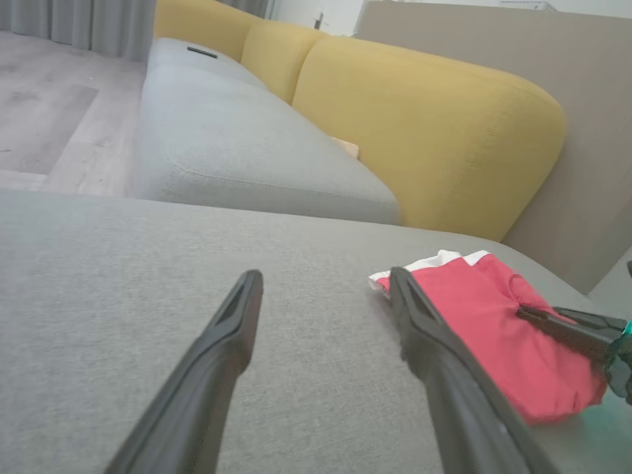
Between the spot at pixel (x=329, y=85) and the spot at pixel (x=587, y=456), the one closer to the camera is the spot at pixel (x=587, y=456).
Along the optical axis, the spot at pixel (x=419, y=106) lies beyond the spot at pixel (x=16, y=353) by 66.8 cm.
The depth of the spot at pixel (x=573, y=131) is 77.8 cm.
